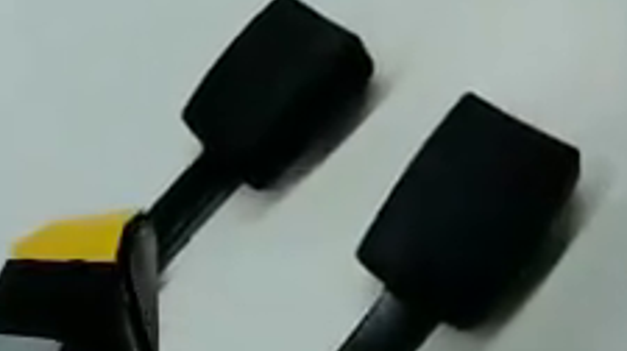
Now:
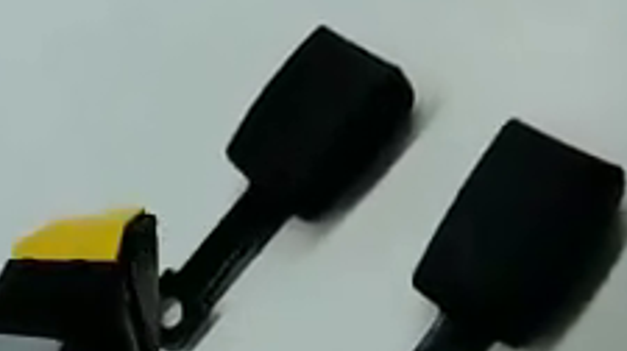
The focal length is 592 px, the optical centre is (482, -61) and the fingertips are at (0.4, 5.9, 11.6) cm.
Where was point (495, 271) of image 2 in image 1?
[442, 249]
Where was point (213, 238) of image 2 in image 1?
[164, 202]
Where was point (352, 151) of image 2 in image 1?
[305, 120]
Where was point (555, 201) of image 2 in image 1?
[508, 181]
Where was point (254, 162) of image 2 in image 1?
[209, 127]
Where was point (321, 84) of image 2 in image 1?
[279, 51]
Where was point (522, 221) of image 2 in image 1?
[473, 199]
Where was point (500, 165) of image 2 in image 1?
[453, 140]
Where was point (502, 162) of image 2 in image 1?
[456, 137]
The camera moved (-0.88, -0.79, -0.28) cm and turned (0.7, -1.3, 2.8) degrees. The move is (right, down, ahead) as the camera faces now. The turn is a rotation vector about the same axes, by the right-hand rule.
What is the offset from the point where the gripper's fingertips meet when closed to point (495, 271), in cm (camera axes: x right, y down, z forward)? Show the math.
In image 1: (442, 249)
Lens distortion: too large to triangulate
Depth by eye ≈ 17.4 cm
Right of the camera ≈ 0.4 cm
Down from the camera ≈ 11.0 cm
From the fingertips = (right, down, depth) - fingertips = (0.4, 11.0, 17.4) - (0.4, 5.9, 11.6) = (0.0, 5.1, 5.8) cm
Is that point where the fingertips would close? no
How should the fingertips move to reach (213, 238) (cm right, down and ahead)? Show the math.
In image 1: (164, 202)
Lens distortion: too large to triangulate
Depth by eye ≈ 20.7 cm
Right of the camera ≈ -11.3 cm
Down from the camera ≈ 12.5 cm
From the fingertips = (right, down, depth) - fingertips = (-11.3, 12.5, 20.7) - (0.4, 5.9, 11.6) = (-11.7, 6.6, 9.1) cm
Is that point where the fingertips would close? no
